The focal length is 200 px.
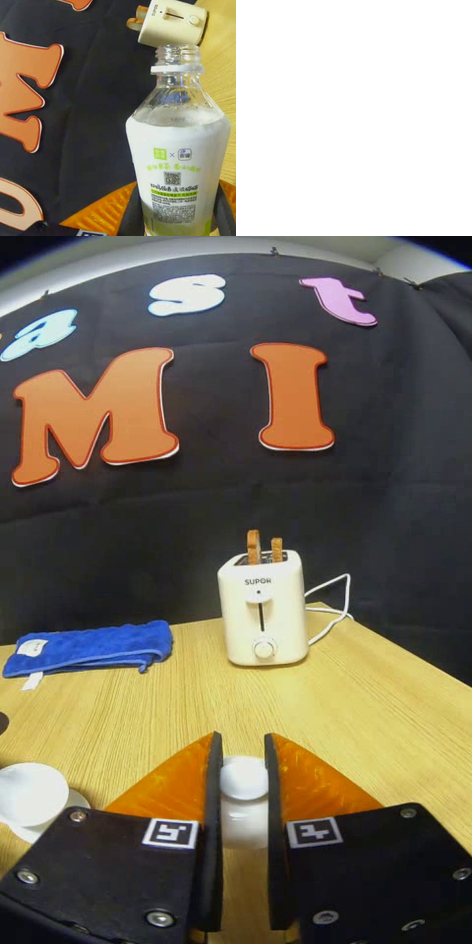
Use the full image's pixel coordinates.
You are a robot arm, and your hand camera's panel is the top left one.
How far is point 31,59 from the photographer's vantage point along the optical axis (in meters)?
0.604

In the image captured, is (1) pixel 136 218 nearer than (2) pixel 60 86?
Yes

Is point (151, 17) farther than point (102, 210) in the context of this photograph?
Yes

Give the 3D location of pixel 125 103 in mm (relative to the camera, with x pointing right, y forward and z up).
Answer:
(26, 657, 55)

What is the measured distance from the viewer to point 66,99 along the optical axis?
2.063 ft

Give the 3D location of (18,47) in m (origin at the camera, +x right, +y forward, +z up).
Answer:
(-0.380, 0.596, 0.266)

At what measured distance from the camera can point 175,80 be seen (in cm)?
9.2

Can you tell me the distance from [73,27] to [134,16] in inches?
9.60

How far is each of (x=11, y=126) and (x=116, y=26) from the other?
547mm

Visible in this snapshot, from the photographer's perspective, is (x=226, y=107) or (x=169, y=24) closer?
(x=226, y=107)

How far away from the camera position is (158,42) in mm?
562

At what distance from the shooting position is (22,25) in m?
0.598

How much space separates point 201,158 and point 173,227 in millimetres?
60

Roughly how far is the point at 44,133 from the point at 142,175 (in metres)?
0.578

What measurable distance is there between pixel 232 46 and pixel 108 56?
43.7cm

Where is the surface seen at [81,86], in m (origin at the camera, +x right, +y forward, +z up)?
(-0.125, 0.636, 0.115)

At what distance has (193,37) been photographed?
0.440 meters

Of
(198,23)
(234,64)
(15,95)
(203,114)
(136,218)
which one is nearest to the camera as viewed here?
(203,114)

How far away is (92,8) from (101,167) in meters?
0.657

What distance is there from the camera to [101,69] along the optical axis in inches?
25.43

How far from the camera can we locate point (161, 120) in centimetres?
8.8

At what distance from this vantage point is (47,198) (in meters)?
0.618

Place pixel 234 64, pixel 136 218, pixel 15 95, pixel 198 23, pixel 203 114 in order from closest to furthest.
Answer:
pixel 203 114 < pixel 136 218 < pixel 234 64 < pixel 198 23 < pixel 15 95
